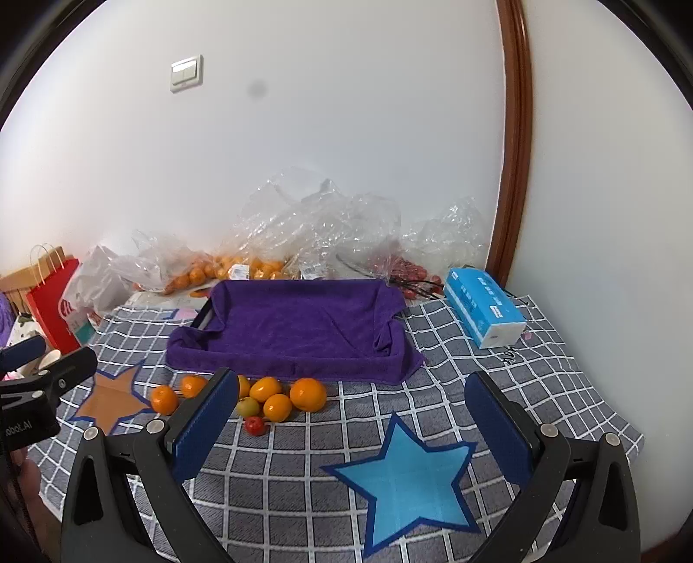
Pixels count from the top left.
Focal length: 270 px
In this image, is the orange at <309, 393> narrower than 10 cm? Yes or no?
yes
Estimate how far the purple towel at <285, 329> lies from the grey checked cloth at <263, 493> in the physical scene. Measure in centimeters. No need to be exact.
27
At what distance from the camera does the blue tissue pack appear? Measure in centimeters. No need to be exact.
36
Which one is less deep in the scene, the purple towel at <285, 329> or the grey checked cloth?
grey checked cloth
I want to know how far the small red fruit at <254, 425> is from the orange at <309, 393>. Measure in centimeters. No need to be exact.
7
